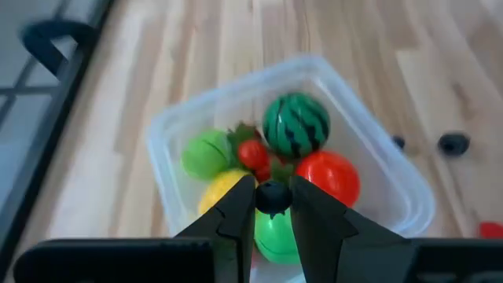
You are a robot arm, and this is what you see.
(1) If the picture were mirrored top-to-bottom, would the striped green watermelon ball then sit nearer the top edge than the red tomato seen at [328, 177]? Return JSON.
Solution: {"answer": "no"}
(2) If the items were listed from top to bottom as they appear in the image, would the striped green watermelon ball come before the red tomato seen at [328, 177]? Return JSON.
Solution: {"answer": "yes"}
